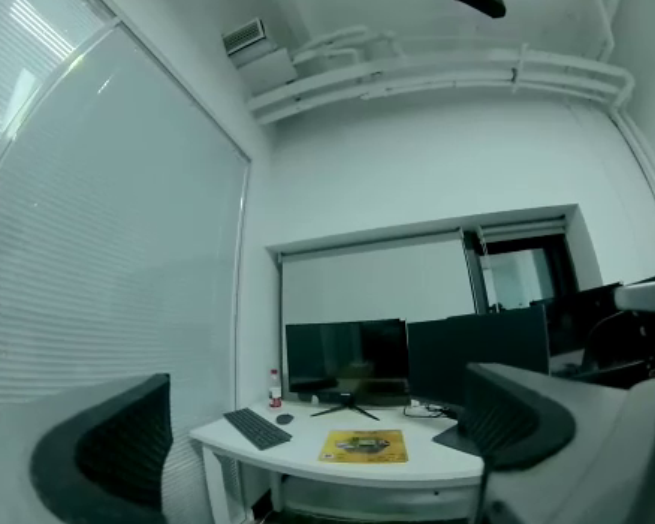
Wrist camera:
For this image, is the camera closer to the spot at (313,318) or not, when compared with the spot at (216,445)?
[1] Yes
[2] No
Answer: [2]
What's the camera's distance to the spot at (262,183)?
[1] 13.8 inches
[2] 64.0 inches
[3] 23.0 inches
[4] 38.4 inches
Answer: [2]
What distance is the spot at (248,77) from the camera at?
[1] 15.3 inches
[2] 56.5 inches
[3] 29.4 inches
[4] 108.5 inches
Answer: [2]
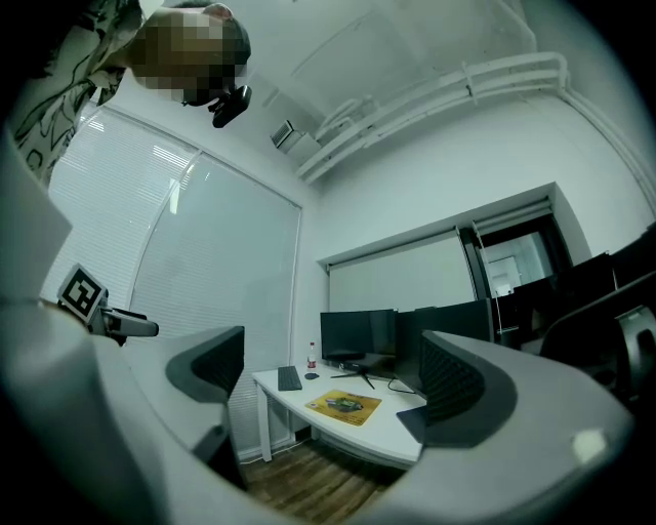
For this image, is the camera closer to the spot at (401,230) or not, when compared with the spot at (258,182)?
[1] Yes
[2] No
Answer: [1]
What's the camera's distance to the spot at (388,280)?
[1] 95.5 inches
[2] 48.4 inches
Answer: [2]
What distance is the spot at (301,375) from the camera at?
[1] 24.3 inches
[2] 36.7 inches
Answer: [2]
